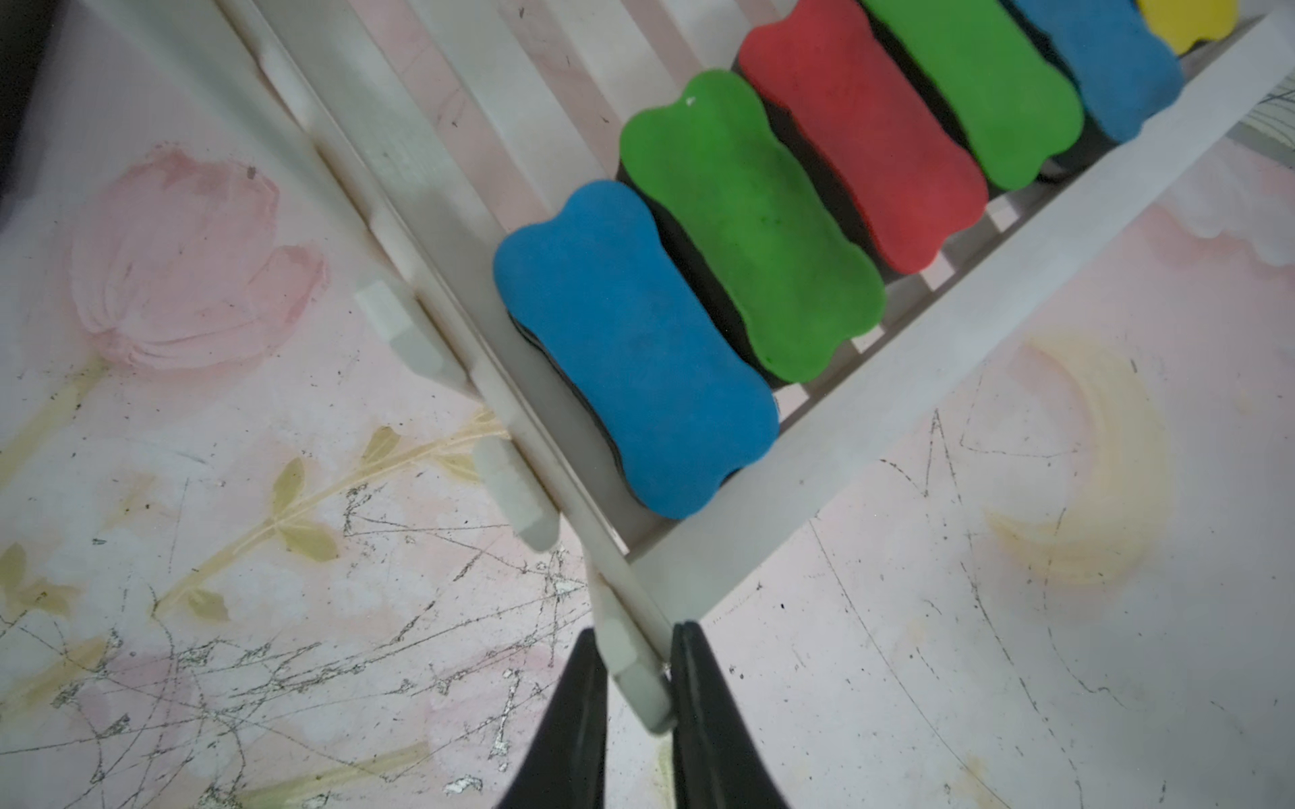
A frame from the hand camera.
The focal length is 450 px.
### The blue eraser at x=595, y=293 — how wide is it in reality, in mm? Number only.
31

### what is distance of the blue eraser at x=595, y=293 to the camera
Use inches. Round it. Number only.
4

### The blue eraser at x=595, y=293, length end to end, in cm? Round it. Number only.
6

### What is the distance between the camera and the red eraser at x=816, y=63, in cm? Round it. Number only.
11

